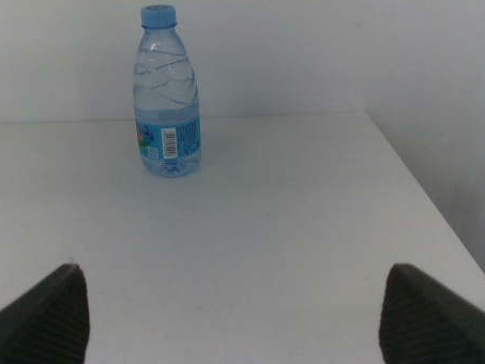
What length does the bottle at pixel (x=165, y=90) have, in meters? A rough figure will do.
The object referred to as the bottle at pixel (x=165, y=90) is roughly 0.17 m long.
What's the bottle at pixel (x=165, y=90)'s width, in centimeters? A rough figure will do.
Side to side, the width of the bottle at pixel (x=165, y=90) is about 6 cm.
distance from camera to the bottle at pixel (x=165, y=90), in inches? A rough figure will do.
Relative to the camera, the bottle at pixel (x=165, y=90) sits at a depth of 18 in.
